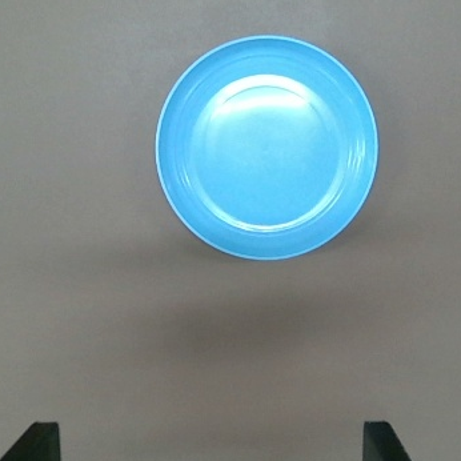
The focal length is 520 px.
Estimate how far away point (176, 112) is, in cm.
46.1
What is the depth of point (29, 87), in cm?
46.9
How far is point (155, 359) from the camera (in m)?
0.524
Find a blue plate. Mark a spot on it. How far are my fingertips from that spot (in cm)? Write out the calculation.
Where the fingertips would meet: pixel (212, 433), depth ≈ 16.4 cm
Blue plate: pixel (265, 139), depth ≈ 47.6 cm
Forward = object depth − fingertip depth = 47.6 − 16.4 = 31.2 cm
Right of the fingertips ≈ 2.9 cm
Down from the fingertips ≈ -15.3 cm
Total distance = √(forward² + right² + down²) = √(31.2² + 2.9² + (-15.3)²) = 34.9 cm
